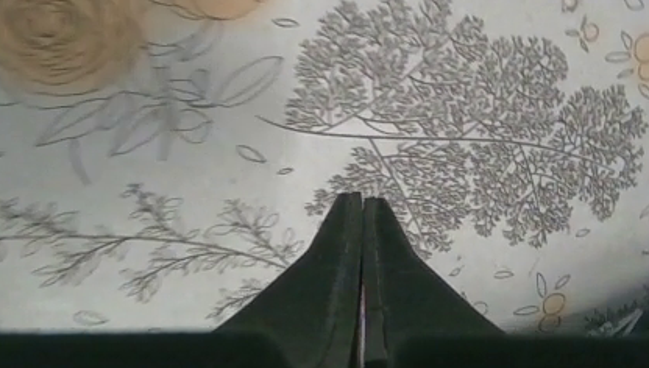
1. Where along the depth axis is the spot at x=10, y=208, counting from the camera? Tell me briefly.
Measured from the camera, the spot at x=10, y=208 is 174 mm away.
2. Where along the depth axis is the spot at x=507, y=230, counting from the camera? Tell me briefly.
Measured from the camera, the spot at x=507, y=230 is 223 mm away.
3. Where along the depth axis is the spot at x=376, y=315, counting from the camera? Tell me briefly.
Measured from the camera, the spot at x=376, y=315 is 83 mm away.
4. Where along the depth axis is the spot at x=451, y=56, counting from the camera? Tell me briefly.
Measured from the camera, the spot at x=451, y=56 is 193 mm away.
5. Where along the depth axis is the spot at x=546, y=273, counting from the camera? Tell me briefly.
Measured from the camera, the spot at x=546, y=273 is 236 mm away.
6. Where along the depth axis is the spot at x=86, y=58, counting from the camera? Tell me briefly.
Measured from the camera, the spot at x=86, y=58 is 165 mm away.
